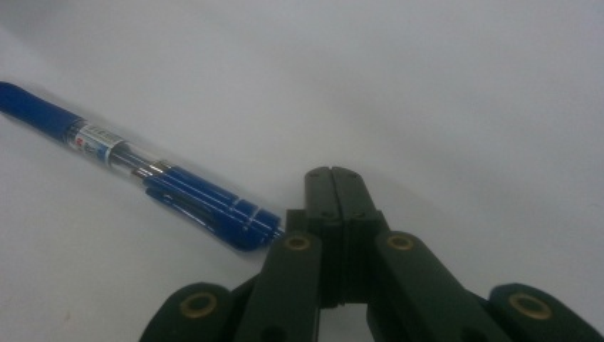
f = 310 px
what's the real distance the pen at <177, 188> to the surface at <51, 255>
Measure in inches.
~2.0 inches

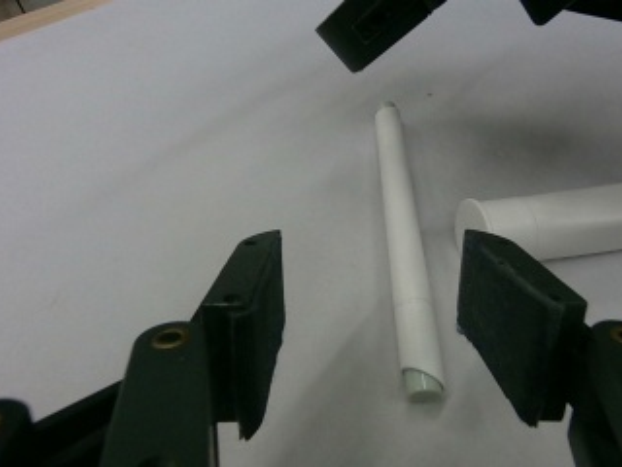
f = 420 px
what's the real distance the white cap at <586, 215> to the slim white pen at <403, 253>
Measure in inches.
~2.5 inches

